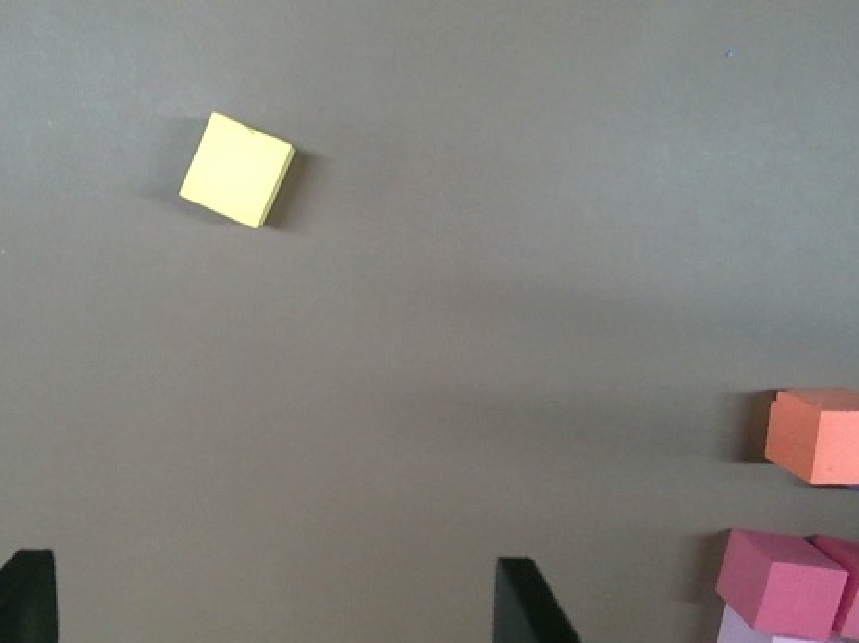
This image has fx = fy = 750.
(1) The yellow block at pixel (237, 171) — how wide is it in reality in millimetres? Leave out the unit.
Solution: 61
